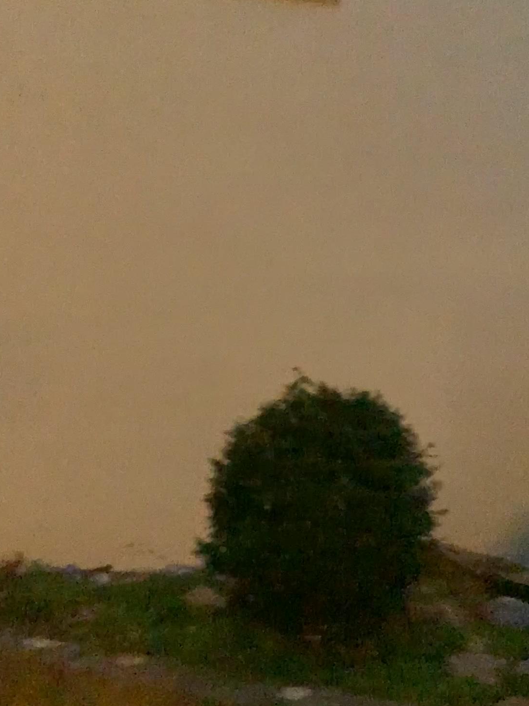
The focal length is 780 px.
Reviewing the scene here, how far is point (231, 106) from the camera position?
488 centimetres

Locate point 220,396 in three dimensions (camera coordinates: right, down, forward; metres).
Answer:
(-0.27, 0.27, 4.84)

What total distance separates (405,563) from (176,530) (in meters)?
2.09

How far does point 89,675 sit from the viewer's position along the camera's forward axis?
3077 mm

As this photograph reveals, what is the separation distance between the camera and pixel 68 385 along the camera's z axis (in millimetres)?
4659

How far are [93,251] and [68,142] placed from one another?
67 cm

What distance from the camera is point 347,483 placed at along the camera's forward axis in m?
2.86

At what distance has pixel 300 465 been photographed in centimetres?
292

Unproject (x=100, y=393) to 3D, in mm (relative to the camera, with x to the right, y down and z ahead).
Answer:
(-975, 236, 4697)

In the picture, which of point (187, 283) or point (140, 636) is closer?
point (140, 636)

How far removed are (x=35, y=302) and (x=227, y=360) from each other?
3.91 feet

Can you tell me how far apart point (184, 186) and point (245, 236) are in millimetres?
493

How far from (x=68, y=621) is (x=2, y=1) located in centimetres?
352

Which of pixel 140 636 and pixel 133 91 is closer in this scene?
pixel 140 636

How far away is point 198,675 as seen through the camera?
9.37 ft

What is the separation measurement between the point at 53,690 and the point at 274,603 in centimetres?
95

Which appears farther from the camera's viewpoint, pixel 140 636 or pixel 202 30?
pixel 202 30

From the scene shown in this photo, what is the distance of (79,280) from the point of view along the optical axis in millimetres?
4679

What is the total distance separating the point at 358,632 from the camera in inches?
118

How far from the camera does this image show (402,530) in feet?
9.62

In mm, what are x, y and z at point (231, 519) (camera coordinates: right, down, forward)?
(-131, 668, 3157)
